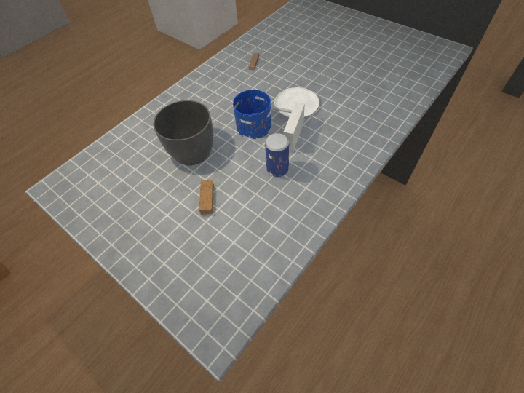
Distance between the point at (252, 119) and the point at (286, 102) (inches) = 8
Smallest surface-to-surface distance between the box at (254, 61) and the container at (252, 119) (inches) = 10
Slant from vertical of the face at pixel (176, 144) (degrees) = 0
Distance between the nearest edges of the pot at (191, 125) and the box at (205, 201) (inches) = 3
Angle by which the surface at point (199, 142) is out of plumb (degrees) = 2
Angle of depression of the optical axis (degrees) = 56
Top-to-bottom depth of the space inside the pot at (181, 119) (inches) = 5
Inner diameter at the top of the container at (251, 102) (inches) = 5
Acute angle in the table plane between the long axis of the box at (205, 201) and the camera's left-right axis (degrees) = 87
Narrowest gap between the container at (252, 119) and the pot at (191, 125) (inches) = 3
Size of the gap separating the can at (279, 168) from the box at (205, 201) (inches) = 6
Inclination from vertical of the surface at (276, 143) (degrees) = 90
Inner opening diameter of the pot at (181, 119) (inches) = 6
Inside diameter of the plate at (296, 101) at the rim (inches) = 6
